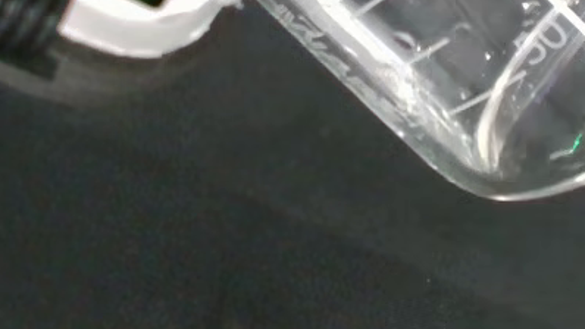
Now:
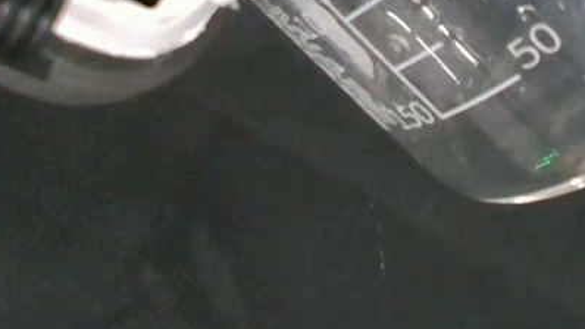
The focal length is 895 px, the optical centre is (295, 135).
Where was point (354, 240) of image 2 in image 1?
[414, 322]
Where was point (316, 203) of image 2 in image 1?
[364, 284]
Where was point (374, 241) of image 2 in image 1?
[437, 323]
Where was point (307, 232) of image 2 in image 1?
[357, 318]
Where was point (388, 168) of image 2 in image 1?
[443, 239]
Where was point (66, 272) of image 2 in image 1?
out of view
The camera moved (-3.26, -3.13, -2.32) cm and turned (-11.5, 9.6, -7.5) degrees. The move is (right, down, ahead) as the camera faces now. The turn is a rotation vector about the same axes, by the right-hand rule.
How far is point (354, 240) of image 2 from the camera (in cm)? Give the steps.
Same point in image 1: (414, 322)
Lens distortion: small
Corrected for the turn = (414, 322) rotated by (11.5, -9.6, 7.5) degrees = (249, 143)
Parallax in x = 249 − 354 = -105 px
Pixels from centre = 249 − 295 = -46 px
Depth = (focal length × move right − pixels from centre × move ahead) ÷ parallax = (895 × (-3.26) − (-46) × (-2.32)) ÷ (-105) = (-2917.7 − 106.72) ÷ (-105) = -3024.42 ÷ (-105) = 28.8 cm
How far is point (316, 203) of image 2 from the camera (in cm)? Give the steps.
Same point in image 1: (364, 284)
Lens distortion: small
Corrected for the turn = (364, 284) rotated by (11.5, -9.6, 7.5) degrees = (206, 101)
Parallax in x = 206 − 316 = -110 px
Pixels from centre = 206 − 295 = -89 px
Depth = (focal length × move right − pixels from centre × move ahead) ÷ parallax = (895 × (-3.26) − (-89) × (-2.32)) ÷ (-110) = (-2917.7 − 206.48) ÷ (-110) = -3124.18 ÷ (-110) = 28.4 cm
